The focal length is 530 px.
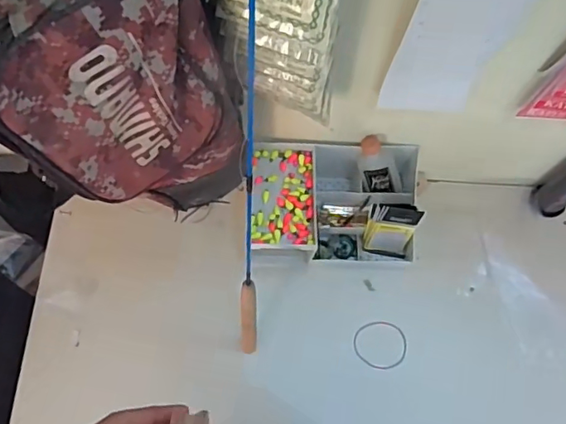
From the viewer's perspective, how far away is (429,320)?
0.737 metres

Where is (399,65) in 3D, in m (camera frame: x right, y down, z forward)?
(0.115, -0.145, 0.524)

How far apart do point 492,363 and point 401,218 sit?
229 mm

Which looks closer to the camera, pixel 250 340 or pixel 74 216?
pixel 250 340

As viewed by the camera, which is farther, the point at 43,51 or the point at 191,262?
the point at 191,262

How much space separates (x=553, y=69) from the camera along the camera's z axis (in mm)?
527

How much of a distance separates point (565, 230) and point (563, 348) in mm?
170

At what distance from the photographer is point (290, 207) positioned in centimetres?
68.5

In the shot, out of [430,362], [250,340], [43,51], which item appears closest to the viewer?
[43,51]

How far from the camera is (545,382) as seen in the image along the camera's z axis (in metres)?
0.715

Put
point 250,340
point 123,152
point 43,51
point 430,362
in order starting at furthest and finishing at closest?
point 430,362 → point 250,340 → point 123,152 → point 43,51

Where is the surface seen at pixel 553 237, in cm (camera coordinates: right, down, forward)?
(39.1, 3.6, 78.5)

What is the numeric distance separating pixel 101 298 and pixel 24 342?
0.358 feet

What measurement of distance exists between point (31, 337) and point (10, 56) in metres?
0.488

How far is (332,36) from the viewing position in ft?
1.379

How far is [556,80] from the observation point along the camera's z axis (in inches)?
20.99

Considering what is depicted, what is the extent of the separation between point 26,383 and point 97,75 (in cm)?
48.8

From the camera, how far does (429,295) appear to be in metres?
0.744

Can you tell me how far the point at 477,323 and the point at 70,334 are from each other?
0.541 metres

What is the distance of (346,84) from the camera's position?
1.920 feet

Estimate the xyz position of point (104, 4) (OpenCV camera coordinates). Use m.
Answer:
(-0.104, -0.121, 0.302)

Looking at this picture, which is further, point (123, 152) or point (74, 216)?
point (74, 216)

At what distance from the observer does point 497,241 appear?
766 mm
